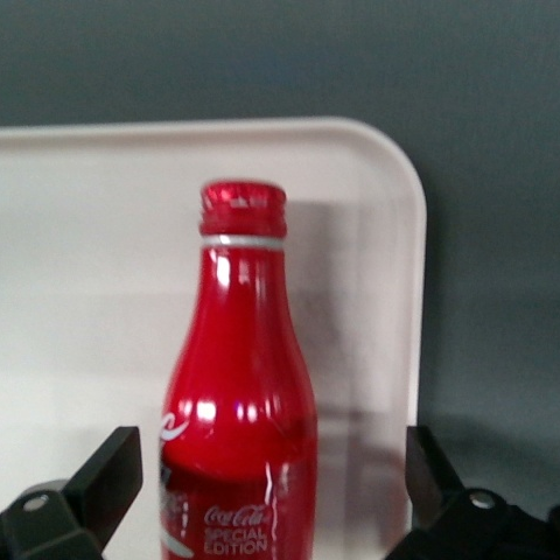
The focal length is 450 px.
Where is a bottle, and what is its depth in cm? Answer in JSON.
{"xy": [238, 440], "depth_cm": 13.8}
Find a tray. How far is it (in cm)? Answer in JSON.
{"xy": [60, 242], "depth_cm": 20.9}
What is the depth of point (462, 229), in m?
0.179
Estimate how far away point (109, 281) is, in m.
0.204
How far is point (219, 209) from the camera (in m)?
0.153
